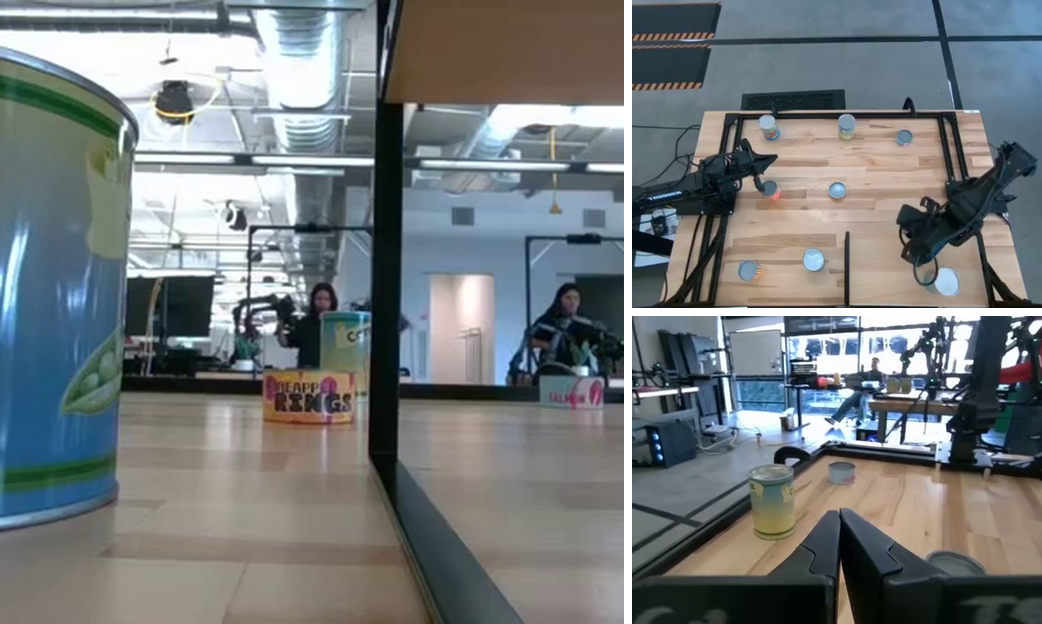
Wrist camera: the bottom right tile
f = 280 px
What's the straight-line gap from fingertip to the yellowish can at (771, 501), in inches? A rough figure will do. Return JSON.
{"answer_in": 12}

